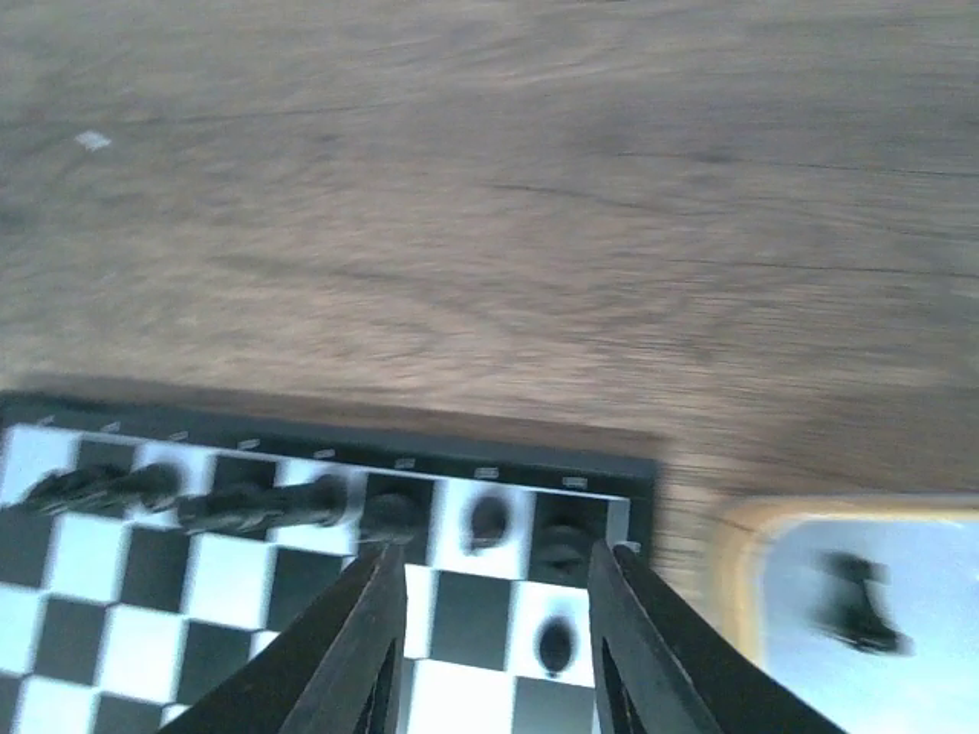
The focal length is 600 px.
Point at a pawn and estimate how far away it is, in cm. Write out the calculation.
Pixel: (556, 641)
Endpoints: (556, 618), (556, 676)
Apparent size = 676 - 618 = 58 px
True size ≈ 1.9 cm
Distance = focal length * true size / apparent size = 600 * 1.9 / 58 = 19.7 cm
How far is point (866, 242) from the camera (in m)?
0.23
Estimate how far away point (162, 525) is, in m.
0.23
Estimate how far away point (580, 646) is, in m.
0.20
